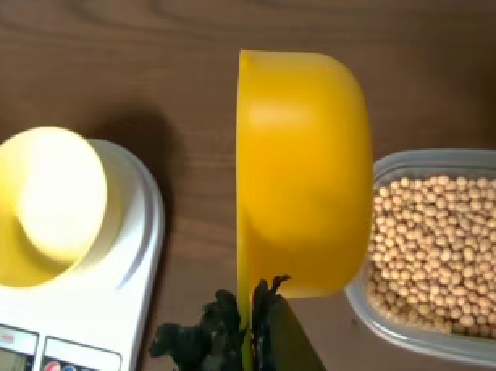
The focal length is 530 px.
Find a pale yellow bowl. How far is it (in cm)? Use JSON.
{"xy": [62, 218], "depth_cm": 41.0}
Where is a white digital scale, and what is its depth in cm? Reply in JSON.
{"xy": [47, 357], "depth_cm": 40.0}
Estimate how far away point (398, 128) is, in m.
0.407
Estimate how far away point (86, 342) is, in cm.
39.3
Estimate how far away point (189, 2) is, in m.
0.503
